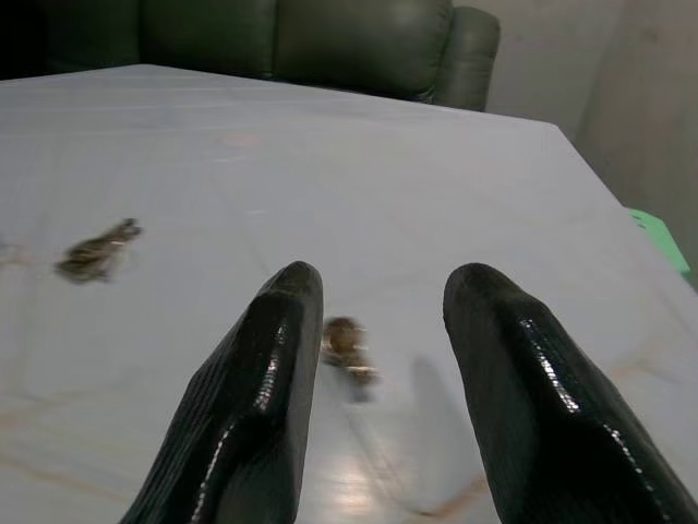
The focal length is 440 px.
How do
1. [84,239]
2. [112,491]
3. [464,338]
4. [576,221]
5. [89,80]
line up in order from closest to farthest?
[464,338] < [112,491] < [84,239] < [576,221] < [89,80]

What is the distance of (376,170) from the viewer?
387mm

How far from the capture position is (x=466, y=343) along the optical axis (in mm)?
91

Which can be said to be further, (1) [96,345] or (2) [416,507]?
(1) [96,345]

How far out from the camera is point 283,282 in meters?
0.087

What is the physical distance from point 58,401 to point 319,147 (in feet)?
1.088

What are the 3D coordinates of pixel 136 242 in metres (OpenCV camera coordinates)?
(-0.116, -0.007, 0.238)

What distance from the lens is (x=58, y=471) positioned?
0.127m

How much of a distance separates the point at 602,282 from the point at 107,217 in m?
0.293

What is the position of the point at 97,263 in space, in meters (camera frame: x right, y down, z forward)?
(-0.126, 0.004, 0.218)

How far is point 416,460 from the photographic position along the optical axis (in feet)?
0.454

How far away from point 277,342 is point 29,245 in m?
0.225

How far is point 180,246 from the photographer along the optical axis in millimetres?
239

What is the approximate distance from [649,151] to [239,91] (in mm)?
910

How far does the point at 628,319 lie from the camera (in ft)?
0.715

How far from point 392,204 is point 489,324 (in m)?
0.249

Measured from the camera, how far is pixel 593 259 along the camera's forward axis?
0.897ft

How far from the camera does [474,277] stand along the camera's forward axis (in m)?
0.090

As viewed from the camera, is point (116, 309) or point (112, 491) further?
point (116, 309)

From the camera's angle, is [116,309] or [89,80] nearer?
[116,309]

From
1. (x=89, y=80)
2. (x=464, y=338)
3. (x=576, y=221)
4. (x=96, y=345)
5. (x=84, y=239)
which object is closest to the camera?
(x=464, y=338)

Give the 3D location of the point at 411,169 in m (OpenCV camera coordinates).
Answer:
(0.058, -0.079, 0.401)

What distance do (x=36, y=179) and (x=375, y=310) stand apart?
0.264 m
